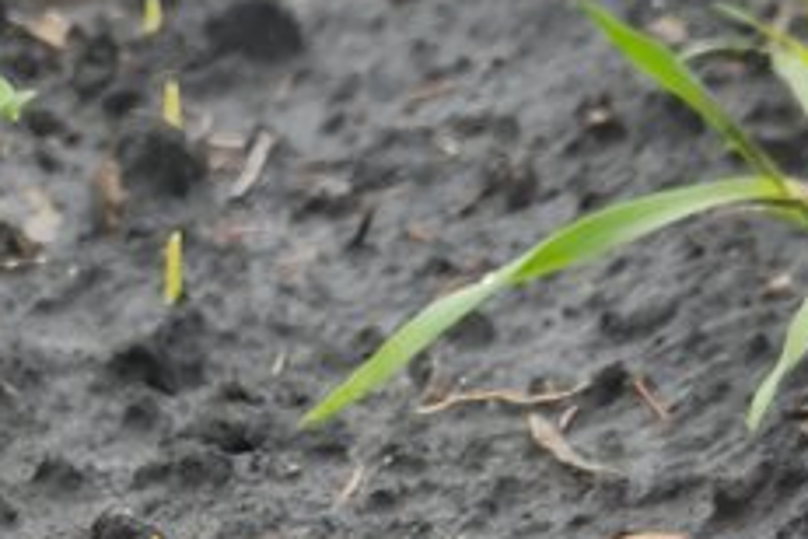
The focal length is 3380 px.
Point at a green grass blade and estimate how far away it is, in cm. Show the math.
Location: (533, 267)
Edge pixels: (302, 414), (750, 180)
Size in pixels = sqrt((750 - 302)^2 + (414 - 180)^2) = 505 px
Physical size: about 8.6 cm
Depth = focal length * physical size / size in pixels = 3380 * 8.6 / 505 = 57.6 cm
